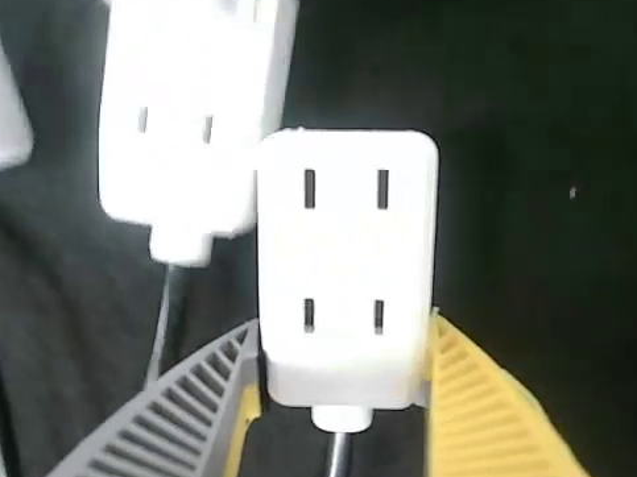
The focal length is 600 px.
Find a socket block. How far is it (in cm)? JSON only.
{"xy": [346, 283], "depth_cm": 10.5}
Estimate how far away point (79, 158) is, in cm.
12.9
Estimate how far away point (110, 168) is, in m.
0.11
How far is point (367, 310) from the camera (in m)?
0.10
